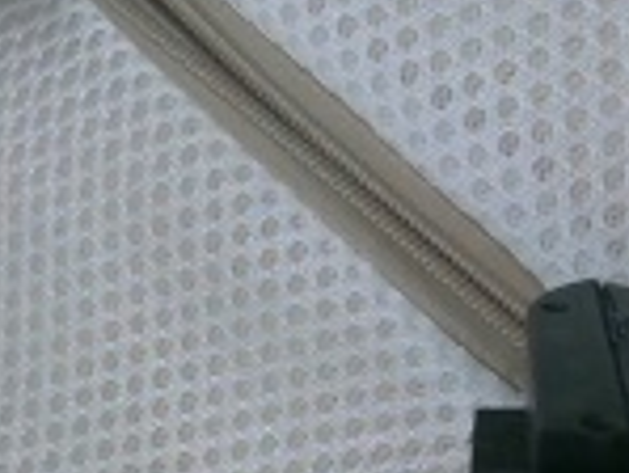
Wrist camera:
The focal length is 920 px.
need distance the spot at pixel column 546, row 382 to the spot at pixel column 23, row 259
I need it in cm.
around 10 cm
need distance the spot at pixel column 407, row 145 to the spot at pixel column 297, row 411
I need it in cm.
around 4 cm
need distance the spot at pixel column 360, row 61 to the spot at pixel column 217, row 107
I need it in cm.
around 2 cm
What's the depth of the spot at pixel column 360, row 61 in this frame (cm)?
around 13 cm
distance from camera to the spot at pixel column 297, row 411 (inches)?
around 5 in
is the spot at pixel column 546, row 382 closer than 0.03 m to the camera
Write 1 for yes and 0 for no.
0
